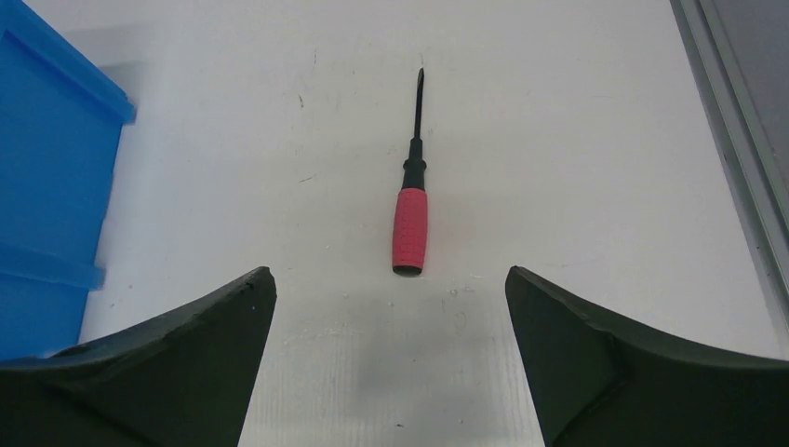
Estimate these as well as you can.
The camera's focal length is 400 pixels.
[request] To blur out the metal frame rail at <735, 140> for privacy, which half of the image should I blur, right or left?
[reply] right
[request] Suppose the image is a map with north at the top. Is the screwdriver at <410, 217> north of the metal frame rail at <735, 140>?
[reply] no
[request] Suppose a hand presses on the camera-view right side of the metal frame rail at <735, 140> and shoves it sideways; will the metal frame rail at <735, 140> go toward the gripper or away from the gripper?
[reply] toward the gripper
